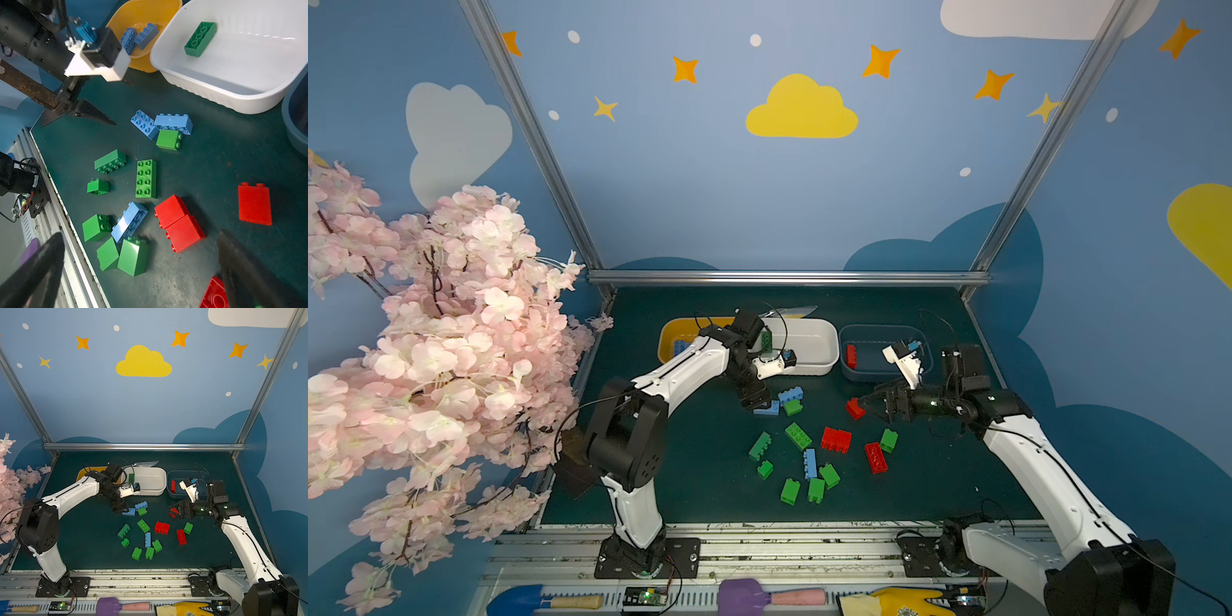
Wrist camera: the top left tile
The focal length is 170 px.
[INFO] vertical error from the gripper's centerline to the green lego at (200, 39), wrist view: Up: 4.1 in
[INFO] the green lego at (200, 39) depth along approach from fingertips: 13.3 in
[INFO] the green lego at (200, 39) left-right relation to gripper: Right
